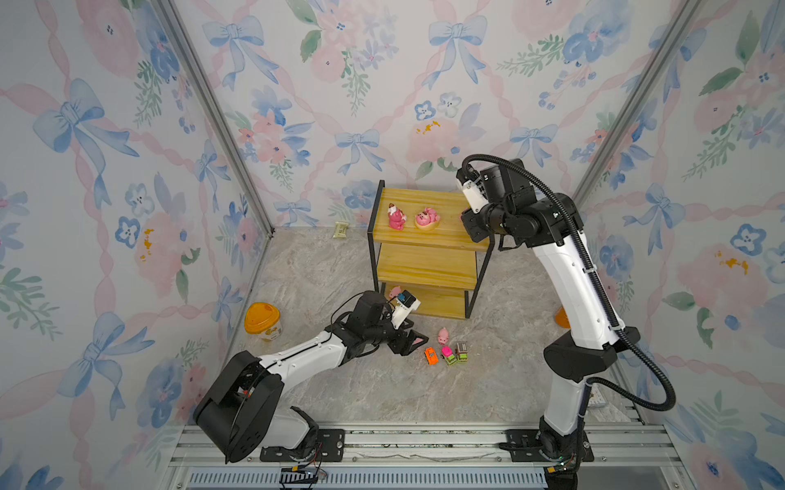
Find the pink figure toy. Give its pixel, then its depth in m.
(397, 219), 0.717 m
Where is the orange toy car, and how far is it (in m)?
(431, 357), 0.879 m
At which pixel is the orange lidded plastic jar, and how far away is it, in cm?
(262, 319), 85.3 cm
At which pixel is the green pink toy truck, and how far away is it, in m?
(446, 352), 0.880 m
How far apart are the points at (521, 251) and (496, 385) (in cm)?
52.9
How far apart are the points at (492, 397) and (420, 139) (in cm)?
79.4
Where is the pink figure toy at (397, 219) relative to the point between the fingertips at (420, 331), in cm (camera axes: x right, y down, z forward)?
-6.1, -29.1, -11.2
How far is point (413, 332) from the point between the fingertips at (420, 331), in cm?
9.3
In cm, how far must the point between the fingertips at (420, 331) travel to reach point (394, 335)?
10.7
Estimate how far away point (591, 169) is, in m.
1.024
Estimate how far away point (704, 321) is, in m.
0.673
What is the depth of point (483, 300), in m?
1.025
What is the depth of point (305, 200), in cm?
115.1
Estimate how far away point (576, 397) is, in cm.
57.3
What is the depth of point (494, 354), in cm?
90.8
